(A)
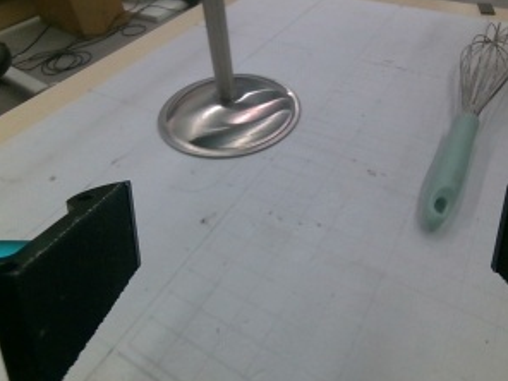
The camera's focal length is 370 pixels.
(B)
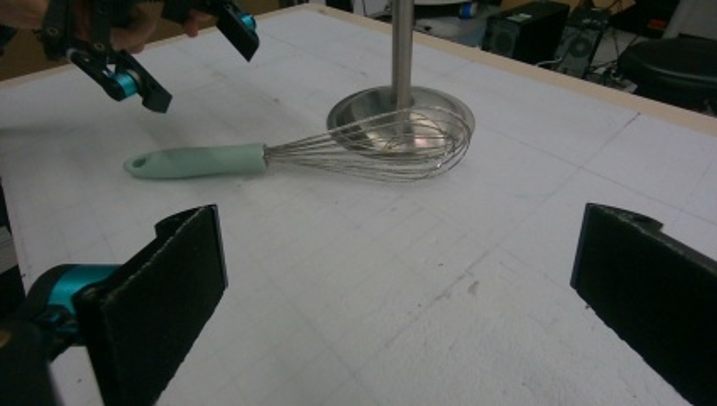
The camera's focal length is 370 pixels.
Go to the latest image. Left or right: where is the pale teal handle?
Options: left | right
left
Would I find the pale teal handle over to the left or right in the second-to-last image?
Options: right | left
right
